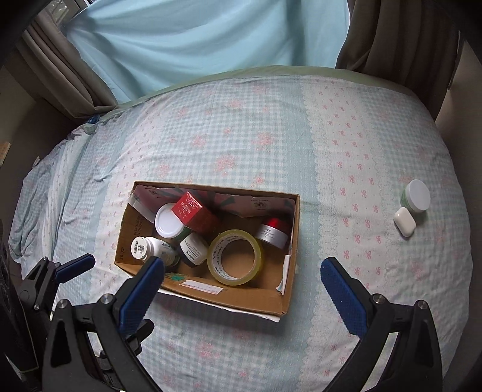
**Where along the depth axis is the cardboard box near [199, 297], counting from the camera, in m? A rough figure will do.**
It's roughly 0.23 metres from the lens.

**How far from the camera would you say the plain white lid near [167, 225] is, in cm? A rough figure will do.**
I'd estimate 33 centimetres.

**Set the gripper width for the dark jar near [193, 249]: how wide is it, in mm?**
About 53 millimetres across.

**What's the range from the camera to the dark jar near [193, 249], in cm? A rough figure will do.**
Maybe 31 centimetres.

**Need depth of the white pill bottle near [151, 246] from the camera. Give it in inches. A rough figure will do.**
Its depth is about 11 inches.

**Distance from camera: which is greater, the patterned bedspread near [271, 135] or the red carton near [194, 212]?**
The patterned bedspread, I'd say.

